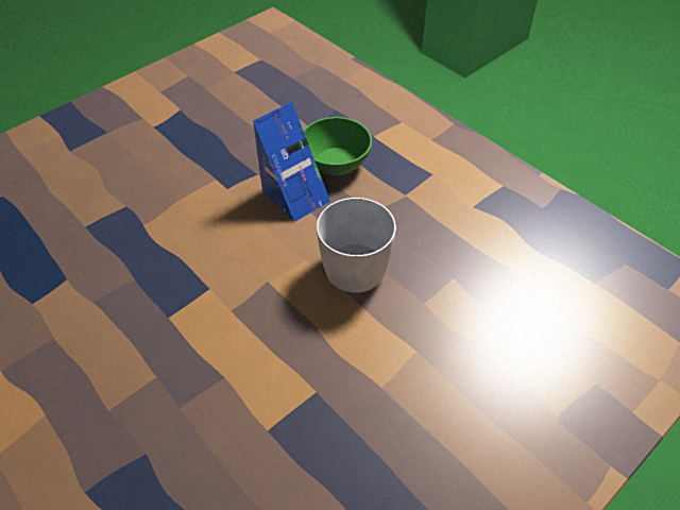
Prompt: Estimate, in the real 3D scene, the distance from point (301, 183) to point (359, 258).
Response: 0.184 meters

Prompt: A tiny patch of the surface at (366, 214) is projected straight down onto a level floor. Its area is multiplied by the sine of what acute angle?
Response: 4 degrees

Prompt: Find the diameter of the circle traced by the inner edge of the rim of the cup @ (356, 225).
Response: 0.090 meters

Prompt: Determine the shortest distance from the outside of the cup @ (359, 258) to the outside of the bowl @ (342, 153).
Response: 0.105 meters

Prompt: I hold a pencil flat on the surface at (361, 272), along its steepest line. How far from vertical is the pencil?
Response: 5 degrees

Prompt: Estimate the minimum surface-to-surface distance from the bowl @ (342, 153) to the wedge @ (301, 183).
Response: 0.005 meters

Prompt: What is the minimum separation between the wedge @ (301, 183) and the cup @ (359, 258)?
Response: 0.074 meters

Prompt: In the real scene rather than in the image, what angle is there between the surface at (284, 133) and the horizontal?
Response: 58 degrees

